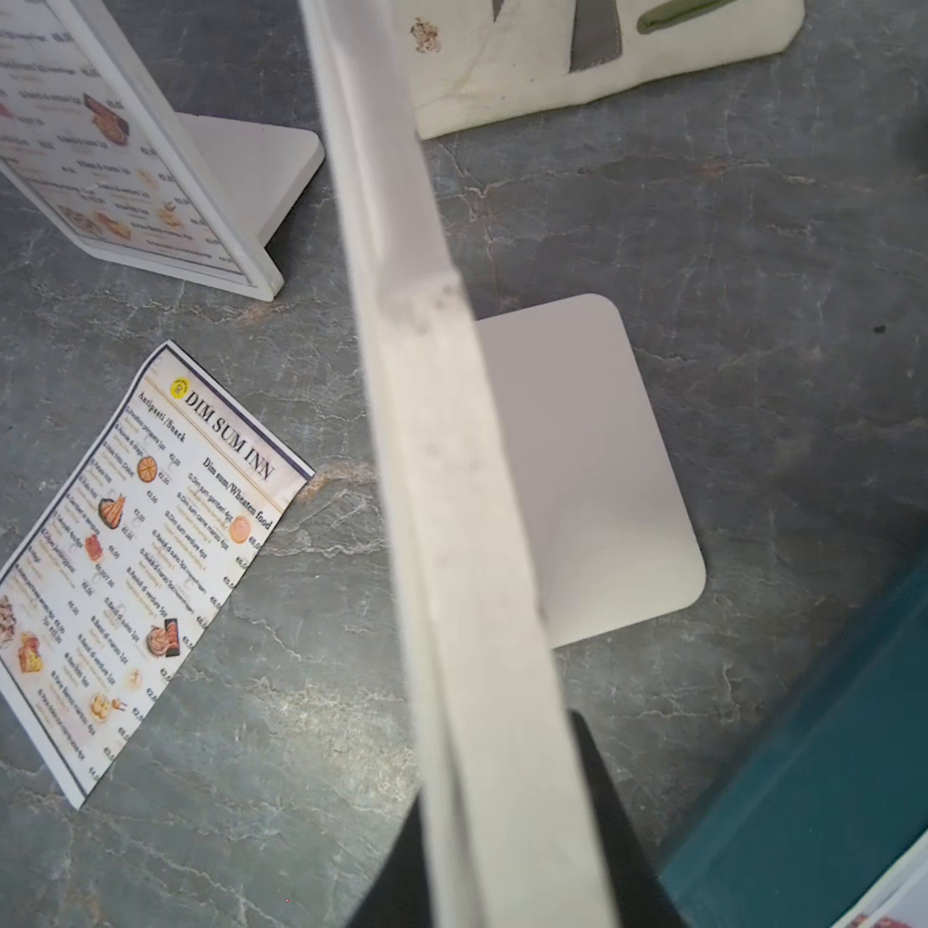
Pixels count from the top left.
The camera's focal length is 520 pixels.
[request] How do I get my jaws over to the menu holder at 168,191? Need all three directions. [cm] A rough figure will do.
[reply] 17 to the left, 8 up, 22 forward
[request] How far is the fingertip position from the DIM SUM INN menu at 112,588, in cm? A rough figure will do. Just the number.
[reply] 31
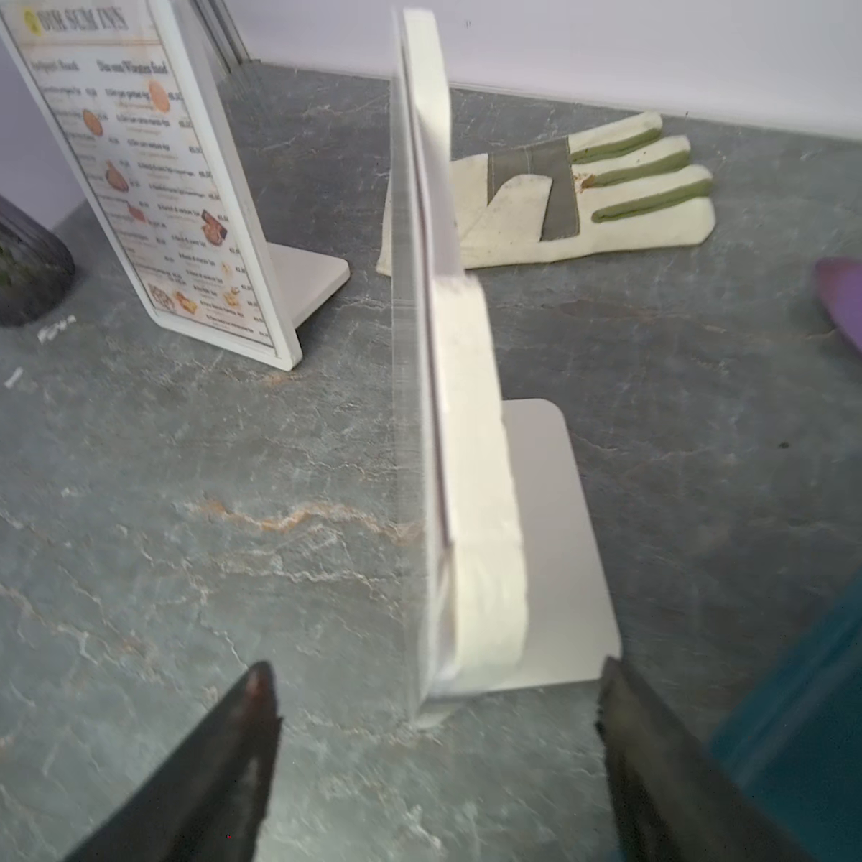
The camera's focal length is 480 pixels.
[request] How do I get my jaws over to the SPECIAL MENU sheet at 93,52? Need all three directions. [cm] A rough figure will do.
[reply] 19 to the left, 14 up, 26 forward
